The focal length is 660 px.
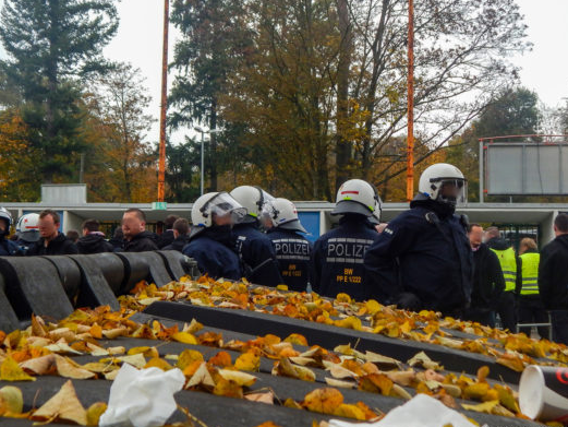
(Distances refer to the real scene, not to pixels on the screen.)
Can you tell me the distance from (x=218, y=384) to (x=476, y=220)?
68.7ft

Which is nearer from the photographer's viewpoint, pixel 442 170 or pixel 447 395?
pixel 447 395

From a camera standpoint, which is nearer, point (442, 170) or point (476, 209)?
point (442, 170)

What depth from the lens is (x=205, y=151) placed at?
116 ft

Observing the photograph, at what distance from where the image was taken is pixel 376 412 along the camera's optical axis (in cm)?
173

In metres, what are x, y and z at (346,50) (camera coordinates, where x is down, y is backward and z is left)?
(-5.58, -22.59, -2.13)

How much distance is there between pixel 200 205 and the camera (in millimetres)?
6147

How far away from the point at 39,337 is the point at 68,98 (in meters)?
38.0

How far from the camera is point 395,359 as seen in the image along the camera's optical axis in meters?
2.79

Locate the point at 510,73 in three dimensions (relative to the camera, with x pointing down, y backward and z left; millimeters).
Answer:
(-4793, -22647, -7788)

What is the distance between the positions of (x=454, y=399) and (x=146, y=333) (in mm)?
1197

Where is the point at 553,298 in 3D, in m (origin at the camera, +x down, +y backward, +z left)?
(1.11, -8.57, -3.50)

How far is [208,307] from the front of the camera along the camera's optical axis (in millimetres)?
3289

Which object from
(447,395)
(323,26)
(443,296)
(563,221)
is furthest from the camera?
(323,26)

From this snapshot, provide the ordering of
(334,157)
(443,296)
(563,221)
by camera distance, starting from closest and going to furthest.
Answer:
(443,296)
(563,221)
(334,157)

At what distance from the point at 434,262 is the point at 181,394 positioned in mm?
3860

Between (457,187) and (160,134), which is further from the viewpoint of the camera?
(160,134)

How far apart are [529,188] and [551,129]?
102ft

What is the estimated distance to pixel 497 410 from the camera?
2.01 m

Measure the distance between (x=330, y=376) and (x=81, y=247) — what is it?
7.41 metres

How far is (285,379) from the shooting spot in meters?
2.06

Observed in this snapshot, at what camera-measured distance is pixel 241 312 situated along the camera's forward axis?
3.27 m

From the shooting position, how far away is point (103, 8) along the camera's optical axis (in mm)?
36665
